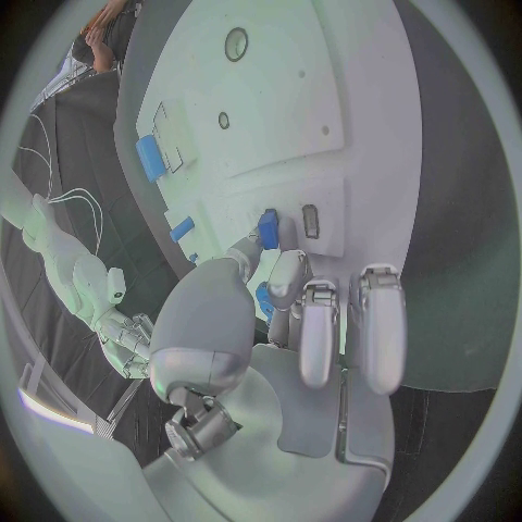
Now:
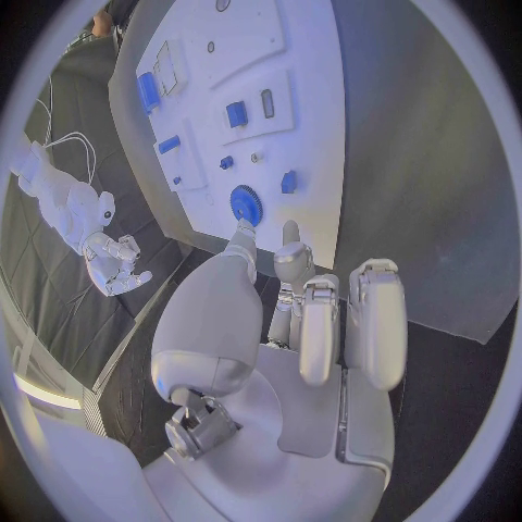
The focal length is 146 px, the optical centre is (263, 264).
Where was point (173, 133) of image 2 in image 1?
[185, 213]
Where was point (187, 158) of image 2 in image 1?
[204, 242]
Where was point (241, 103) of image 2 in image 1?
[273, 213]
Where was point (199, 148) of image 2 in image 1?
[218, 235]
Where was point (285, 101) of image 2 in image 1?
[335, 224]
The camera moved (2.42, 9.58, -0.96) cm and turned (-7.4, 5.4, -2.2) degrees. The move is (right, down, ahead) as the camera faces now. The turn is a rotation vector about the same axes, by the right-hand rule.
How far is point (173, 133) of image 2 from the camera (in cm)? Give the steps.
Same point in image 1: (185, 213)
Lens distortion: too large to triangulate
Depth by eye ≈ 20.1 cm
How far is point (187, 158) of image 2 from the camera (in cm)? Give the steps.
Same point in image 1: (204, 242)
Lens distortion: too large to triangulate
Depth by eye ≈ 22.3 cm
